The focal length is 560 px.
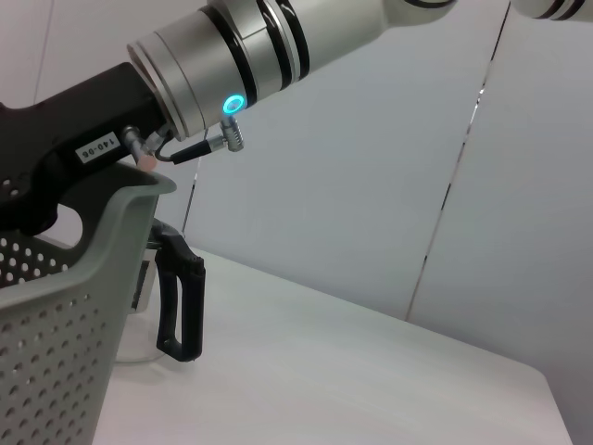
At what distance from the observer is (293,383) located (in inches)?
21.26

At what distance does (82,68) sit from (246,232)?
0.339 m

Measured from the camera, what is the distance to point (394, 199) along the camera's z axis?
0.825 m

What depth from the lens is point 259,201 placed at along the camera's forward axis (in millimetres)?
878

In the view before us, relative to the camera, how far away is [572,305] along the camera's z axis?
2.557 ft

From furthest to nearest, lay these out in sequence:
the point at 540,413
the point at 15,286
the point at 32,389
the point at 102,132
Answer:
the point at 540,413, the point at 102,132, the point at 32,389, the point at 15,286

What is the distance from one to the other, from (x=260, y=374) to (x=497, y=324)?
41.9 centimetres

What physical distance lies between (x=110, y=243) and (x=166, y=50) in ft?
0.362

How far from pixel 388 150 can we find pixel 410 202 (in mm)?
82

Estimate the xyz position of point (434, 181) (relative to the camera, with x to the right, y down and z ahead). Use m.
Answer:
(0.206, -0.065, 0.807)

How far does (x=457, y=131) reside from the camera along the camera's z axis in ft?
2.598

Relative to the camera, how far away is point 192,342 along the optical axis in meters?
0.474

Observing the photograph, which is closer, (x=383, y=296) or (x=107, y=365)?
(x=107, y=365)

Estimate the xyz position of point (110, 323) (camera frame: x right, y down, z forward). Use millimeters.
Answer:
(-92, 50, 291)

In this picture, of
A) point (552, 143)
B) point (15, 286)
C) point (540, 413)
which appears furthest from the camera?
point (552, 143)

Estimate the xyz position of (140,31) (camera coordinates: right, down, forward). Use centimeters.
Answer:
(-18.2, -23.8, 69.4)

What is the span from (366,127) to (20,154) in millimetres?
599

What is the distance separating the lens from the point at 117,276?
0.280 meters

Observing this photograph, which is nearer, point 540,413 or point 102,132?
point 102,132

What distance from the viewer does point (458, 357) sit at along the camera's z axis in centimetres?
73.5

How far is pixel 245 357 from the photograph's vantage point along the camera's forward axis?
1.858ft

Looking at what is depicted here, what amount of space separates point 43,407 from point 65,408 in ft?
0.066
